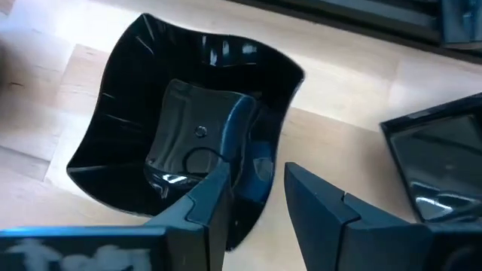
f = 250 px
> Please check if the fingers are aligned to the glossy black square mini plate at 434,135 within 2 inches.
no
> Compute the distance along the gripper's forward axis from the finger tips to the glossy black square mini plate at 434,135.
about 0.8 inches
